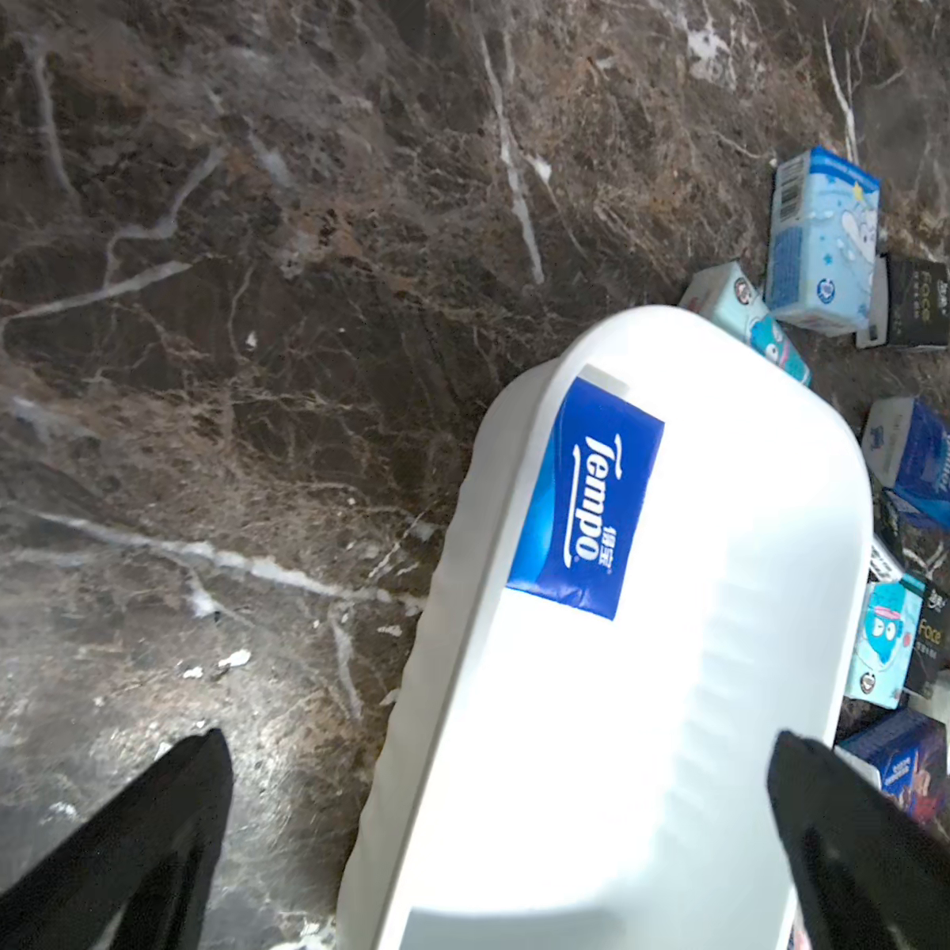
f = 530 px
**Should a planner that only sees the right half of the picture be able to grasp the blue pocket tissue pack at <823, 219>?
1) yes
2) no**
1) yes

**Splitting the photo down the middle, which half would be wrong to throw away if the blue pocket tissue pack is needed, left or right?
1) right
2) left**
1) right

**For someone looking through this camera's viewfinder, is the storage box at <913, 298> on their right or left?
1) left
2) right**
2) right

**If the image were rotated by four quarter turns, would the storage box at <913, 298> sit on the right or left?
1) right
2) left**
1) right

